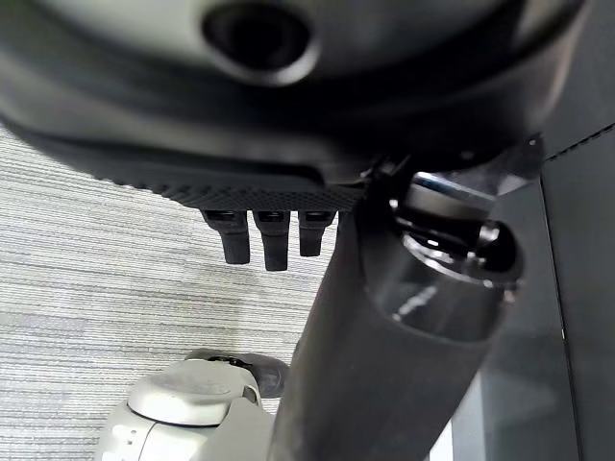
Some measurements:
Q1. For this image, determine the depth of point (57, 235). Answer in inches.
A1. 20.6 inches

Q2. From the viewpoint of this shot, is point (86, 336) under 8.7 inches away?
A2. No

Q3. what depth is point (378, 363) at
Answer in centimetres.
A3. 7.2 centimetres

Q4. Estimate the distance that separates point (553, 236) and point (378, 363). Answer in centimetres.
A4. 68.3 centimetres

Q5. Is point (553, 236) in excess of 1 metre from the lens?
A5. No

